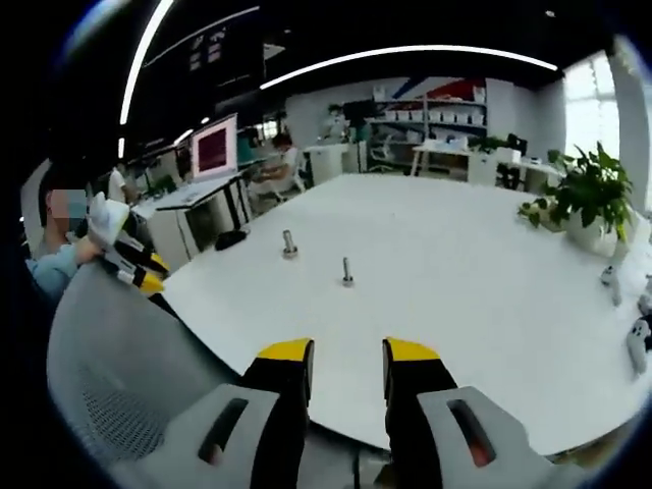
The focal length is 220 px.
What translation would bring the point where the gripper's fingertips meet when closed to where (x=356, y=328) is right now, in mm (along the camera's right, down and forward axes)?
(12, 77, 188)

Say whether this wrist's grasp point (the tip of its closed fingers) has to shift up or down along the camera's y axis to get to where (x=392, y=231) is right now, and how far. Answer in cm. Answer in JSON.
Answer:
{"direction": "up", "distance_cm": 8.7}

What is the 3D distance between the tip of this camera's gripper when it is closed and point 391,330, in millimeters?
203

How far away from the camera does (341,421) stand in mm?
187

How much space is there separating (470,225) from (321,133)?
19.669 feet

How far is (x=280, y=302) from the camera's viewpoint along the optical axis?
0.384 metres

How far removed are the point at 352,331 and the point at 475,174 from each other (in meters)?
3.133

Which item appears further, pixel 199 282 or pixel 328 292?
pixel 199 282

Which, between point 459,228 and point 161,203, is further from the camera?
point 161,203

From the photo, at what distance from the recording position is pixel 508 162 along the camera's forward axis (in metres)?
2.185

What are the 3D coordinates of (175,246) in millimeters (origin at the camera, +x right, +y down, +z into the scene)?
(-1603, 28, 1640)

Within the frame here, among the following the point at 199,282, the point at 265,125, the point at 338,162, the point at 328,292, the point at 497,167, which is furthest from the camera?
the point at 265,125

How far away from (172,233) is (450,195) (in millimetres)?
2215

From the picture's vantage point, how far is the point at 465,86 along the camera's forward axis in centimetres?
364.6

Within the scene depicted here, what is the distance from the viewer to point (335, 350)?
283 millimetres

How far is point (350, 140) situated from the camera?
4376mm

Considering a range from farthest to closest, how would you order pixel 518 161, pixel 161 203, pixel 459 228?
1. pixel 518 161
2. pixel 161 203
3. pixel 459 228

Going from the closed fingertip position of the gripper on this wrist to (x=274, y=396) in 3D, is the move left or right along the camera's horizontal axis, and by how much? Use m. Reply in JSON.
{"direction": "left", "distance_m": 0.034}

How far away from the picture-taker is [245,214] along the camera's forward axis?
2.075m

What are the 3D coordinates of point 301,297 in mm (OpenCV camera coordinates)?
(-75, 103, 390)

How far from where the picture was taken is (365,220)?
66.5cm

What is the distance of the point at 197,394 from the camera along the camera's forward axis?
203 millimetres

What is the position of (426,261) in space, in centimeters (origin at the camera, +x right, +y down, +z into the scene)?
(18.8, 4.0, 44.9)

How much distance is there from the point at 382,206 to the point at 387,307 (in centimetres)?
49.1

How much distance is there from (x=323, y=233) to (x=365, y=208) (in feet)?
0.730

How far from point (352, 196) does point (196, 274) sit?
677mm

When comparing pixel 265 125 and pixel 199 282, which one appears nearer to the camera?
pixel 199 282
